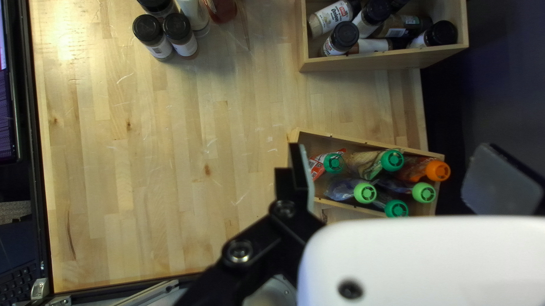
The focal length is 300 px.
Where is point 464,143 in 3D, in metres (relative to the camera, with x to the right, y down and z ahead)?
(0.485, -0.013, 0.730)

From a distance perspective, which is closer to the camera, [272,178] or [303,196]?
[303,196]

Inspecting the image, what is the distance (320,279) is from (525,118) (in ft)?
2.330

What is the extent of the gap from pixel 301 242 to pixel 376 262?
2.8 centimetres

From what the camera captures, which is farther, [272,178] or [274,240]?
[272,178]

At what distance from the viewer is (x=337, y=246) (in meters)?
0.084

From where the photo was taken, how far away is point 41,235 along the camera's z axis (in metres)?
0.560

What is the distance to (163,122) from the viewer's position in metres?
0.584

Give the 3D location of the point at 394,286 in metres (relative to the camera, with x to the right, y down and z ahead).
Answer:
(0.030, 0.032, 0.069)

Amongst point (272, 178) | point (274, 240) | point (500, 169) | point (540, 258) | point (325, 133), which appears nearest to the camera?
point (540, 258)

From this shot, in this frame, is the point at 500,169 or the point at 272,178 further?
the point at 272,178

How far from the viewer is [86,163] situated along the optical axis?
57.0 cm

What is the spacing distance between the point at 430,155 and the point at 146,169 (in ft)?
1.710

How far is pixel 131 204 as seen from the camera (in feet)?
1.890

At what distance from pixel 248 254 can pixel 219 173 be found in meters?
0.498

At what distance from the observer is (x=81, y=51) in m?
0.574

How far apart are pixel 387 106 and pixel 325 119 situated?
0.137 meters

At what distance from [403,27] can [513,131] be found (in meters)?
0.316

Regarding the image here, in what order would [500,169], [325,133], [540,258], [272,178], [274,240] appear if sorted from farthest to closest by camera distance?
[272,178]
[325,133]
[500,169]
[274,240]
[540,258]

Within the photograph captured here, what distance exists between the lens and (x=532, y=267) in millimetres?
69

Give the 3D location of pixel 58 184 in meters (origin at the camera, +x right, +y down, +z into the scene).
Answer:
(-0.395, 0.068, 0.566)

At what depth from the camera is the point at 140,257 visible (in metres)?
0.576

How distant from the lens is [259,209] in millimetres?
597
